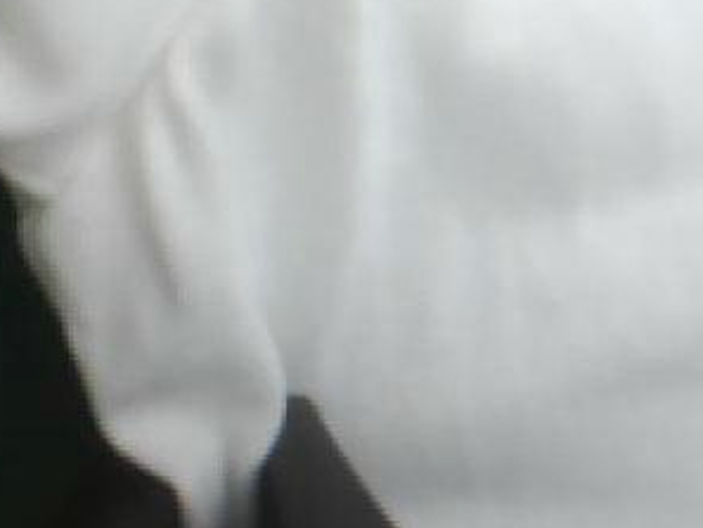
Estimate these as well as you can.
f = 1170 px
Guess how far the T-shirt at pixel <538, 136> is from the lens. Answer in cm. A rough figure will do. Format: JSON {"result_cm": 11}
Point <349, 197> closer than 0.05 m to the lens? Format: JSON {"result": false}
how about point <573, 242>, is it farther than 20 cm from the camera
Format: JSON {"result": false}
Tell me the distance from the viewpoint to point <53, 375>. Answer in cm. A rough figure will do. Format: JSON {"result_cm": 11}
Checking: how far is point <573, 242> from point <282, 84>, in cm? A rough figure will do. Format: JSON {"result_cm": 3}
